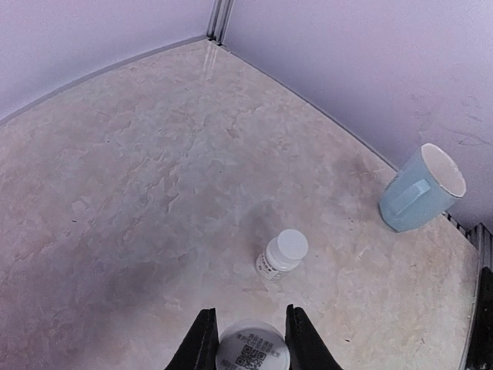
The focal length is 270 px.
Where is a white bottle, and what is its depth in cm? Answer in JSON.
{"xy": [286, 250], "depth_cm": 21.9}
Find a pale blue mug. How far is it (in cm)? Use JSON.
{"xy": [428, 184], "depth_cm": 26.1}
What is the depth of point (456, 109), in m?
0.363
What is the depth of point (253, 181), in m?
0.329
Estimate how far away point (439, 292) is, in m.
0.300
